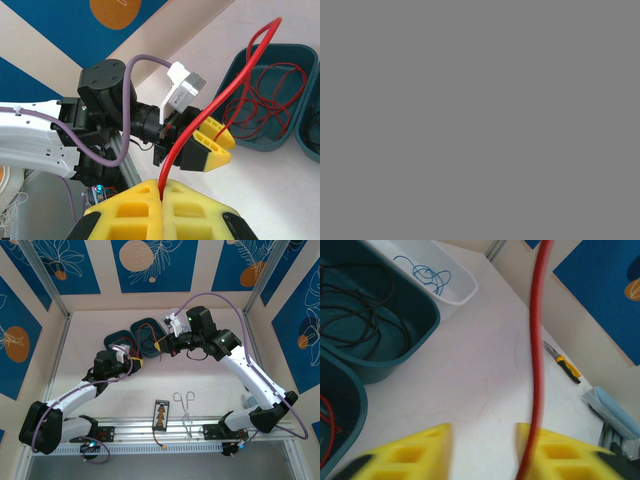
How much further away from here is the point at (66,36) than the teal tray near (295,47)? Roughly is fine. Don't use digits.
sixteen centimetres

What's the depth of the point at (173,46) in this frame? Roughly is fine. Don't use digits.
seventy-six centimetres

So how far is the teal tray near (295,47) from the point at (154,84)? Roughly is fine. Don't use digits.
forty-one centimetres

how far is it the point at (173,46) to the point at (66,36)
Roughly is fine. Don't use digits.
thirty-eight centimetres

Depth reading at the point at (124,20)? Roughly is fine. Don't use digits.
sixty-two centimetres

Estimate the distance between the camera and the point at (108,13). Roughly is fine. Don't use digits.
fifty-nine centimetres

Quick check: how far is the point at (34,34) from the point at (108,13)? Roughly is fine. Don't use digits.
twenty-one centimetres

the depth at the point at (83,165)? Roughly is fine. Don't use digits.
forty-four centimetres

